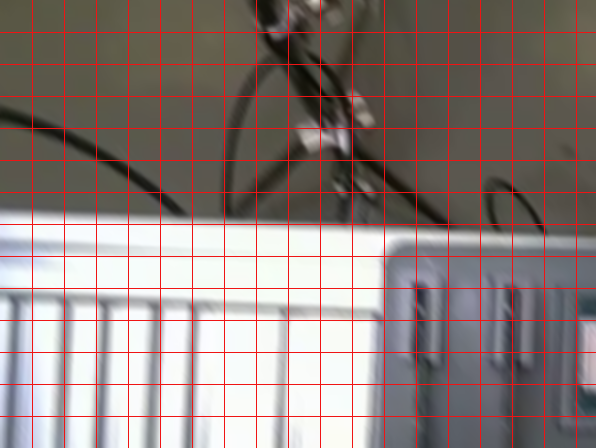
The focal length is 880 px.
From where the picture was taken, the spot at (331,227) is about 38 centimetres away.
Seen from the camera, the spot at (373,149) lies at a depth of 127 centimetres.
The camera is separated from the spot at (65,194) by 132 centimetres.
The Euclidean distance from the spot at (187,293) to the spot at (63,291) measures 5 centimetres.
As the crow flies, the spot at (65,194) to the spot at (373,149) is 45 centimetres.
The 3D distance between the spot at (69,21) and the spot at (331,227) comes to 108 centimetres.
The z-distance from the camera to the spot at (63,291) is 39 centimetres.
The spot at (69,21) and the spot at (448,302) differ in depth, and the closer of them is the spot at (448,302).
